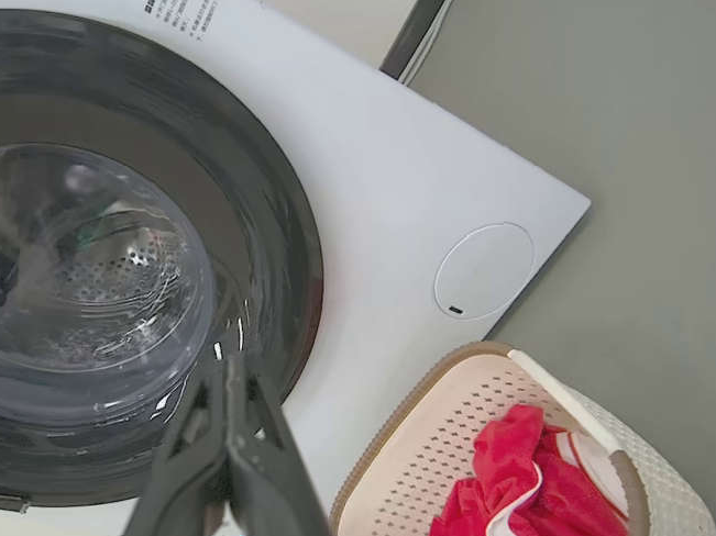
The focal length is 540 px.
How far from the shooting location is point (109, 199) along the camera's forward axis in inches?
17.86

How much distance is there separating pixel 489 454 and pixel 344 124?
31.0 cm

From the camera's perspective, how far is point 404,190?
508mm

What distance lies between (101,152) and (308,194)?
0.177m

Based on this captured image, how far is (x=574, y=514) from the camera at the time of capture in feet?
1.522

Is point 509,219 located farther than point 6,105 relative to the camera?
Yes

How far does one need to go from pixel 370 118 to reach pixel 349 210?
0.082 m

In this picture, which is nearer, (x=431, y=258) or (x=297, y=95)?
(x=297, y=95)

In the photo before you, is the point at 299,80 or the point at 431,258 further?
the point at 431,258

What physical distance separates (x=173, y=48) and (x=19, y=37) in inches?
4.14

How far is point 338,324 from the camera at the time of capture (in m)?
0.562

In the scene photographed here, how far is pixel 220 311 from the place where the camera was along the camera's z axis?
1.681ft

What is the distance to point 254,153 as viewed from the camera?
42.2 centimetres

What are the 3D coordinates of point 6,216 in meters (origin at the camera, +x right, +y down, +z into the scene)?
(-0.307, -0.046, 0.424)

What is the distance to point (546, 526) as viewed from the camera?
1.533ft

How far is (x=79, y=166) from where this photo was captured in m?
0.427

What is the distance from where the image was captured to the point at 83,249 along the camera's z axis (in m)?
0.471

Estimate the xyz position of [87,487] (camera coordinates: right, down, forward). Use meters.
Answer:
(-0.288, 0.241, 0.535)

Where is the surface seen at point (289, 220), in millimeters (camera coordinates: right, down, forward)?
(-58, -40, 465)

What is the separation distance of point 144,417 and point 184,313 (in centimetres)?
12.8

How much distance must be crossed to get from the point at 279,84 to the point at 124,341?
30.8 centimetres
